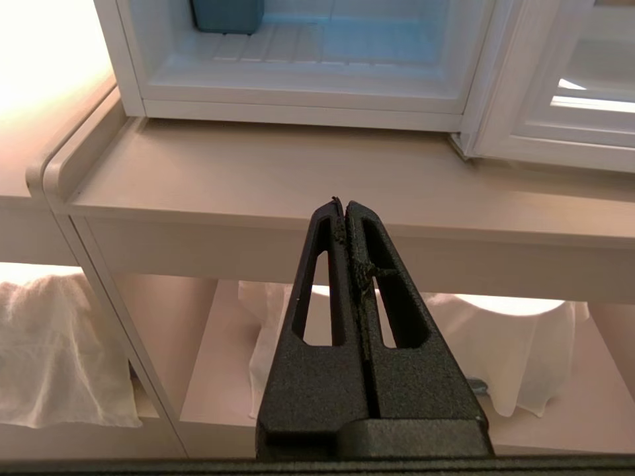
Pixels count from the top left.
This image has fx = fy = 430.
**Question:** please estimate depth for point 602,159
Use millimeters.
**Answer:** Roughly 403 millimeters.

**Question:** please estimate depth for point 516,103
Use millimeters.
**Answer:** Roughly 378 millimeters.

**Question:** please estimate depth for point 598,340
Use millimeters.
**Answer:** Roughly 881 millimeters.

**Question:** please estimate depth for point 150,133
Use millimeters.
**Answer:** Roughly 460 millimeters.

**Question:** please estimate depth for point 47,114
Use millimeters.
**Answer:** Roughly 484 millimeters.

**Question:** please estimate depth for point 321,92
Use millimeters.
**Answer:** Roughly 436 millimeters.

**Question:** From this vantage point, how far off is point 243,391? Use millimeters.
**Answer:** Roughly 776 millimeters.

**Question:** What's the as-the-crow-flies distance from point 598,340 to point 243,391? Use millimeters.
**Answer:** Roughly 718 millimeters.

